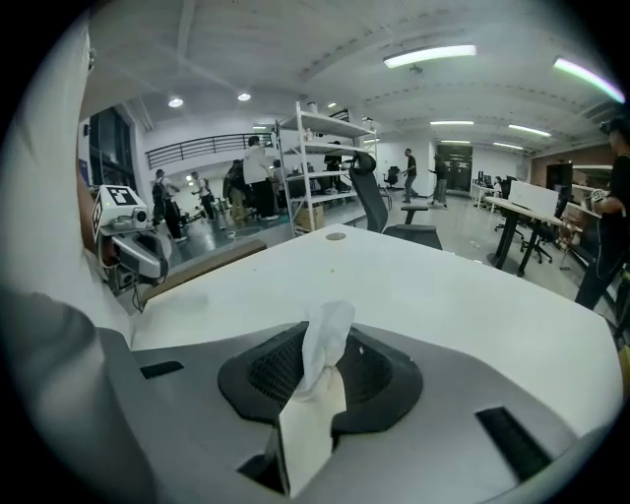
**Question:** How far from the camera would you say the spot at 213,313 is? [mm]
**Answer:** It's about 196mm away.

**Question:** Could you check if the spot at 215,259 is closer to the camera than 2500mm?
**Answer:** yes

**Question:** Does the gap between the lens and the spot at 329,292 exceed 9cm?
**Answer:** yes

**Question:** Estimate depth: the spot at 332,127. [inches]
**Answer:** The camera is 82.8in from the spot at 332,127.

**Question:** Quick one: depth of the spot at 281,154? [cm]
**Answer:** Looks like 204.2cm.

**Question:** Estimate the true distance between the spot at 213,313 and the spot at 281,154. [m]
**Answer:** 2.501m or so.

